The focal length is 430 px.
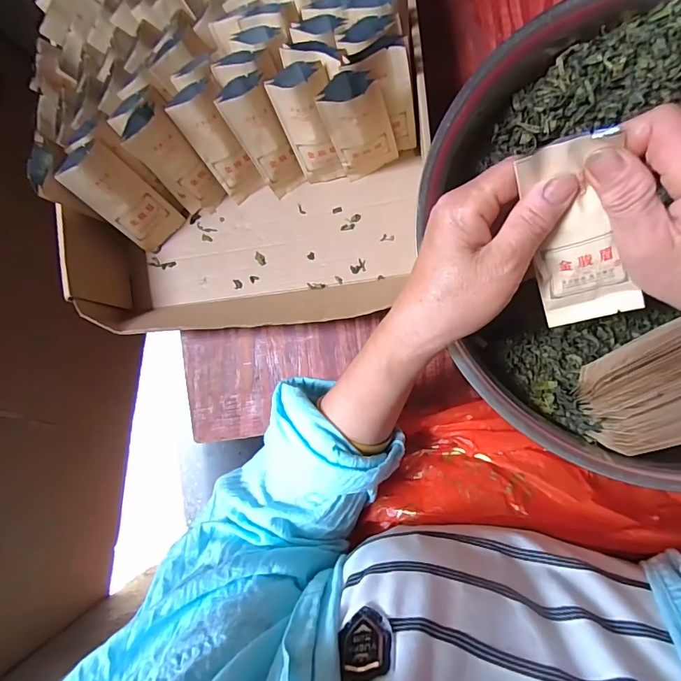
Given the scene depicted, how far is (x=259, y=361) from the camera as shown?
42.6 cm

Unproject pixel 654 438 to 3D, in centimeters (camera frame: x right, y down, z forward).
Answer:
(20.9, 6.5, 28.5)

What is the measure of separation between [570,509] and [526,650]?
133 mm

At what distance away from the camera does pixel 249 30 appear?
0.34 metres

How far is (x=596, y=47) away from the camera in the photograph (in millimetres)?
307

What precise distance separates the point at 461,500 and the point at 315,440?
122 mm

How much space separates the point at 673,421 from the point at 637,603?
0.12 m

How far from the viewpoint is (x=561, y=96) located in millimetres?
316

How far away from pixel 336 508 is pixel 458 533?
0.08 meters

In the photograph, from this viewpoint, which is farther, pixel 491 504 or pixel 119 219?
pixel 119 219

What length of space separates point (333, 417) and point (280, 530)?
87mm

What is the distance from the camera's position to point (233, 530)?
1.009 ft

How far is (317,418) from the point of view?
292mm

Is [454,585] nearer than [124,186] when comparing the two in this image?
Yes

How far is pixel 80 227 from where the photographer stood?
39.4 centimetres

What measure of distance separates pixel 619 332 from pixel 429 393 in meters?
0.16

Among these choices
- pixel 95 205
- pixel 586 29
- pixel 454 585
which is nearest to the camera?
pixel 454 585

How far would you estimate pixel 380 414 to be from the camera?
0.28m

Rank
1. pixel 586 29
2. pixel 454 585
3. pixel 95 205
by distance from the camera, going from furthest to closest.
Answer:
pixel 95 205
pixel 586 29
pixel 454 585

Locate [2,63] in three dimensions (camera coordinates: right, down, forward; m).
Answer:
(-0.502, -0.412, 0.638)

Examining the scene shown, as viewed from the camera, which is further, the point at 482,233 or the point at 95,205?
the point at 95,205

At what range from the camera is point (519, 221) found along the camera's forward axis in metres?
0.23

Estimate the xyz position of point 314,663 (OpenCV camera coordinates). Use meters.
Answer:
(-0.012, 0.148, 0.196)
